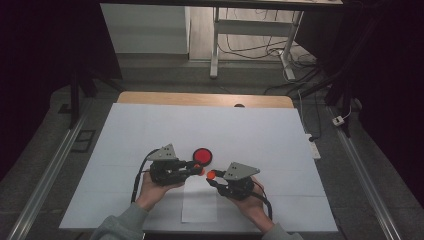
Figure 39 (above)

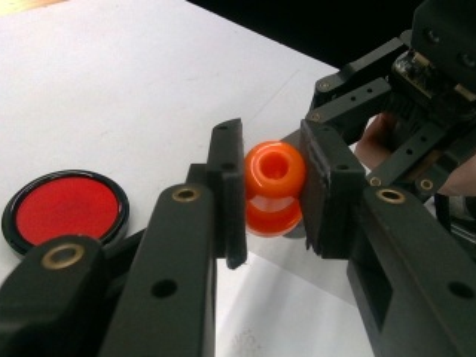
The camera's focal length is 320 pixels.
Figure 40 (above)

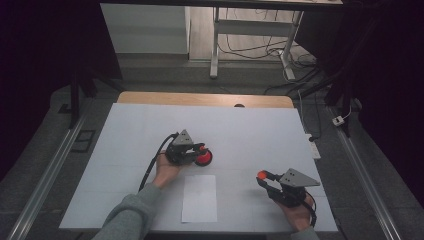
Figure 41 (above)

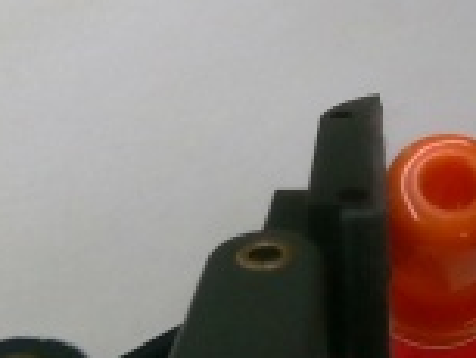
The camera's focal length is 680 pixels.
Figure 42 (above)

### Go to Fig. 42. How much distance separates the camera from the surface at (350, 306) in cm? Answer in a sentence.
The distance from the camera to the surface at (350, 306) is 7.9 cm.

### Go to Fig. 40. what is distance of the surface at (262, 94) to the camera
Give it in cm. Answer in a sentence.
From the look of it, the surface at (262, 94) is 37.3 cm from the camera.

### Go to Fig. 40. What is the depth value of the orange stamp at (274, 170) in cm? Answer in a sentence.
The camera is separated from the orange stamp at (274, 170) by 10.2 cm.

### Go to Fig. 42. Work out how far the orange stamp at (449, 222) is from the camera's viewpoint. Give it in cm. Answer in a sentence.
The scene depth at the orange stamp at (449, 222) is 9.3 cm.

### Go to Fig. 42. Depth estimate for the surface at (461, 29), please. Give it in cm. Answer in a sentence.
The camera is separated from the surface at (461, 29) by 23.0 cm.

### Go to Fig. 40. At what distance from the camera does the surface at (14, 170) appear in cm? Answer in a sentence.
From the look of it, the surface at (14, 170) is 22.5 cm from the camera.

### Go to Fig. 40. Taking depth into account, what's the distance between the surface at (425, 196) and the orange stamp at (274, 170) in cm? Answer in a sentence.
The surface at (425, 196) and the orange stamp at (274, 170) sit about 8.5 cm from each other.

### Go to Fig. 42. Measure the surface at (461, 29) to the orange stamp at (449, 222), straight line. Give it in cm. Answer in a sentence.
distance from the surface at (461, 29) to the orange stamp at (449, 222) is roughly 15.6 cm

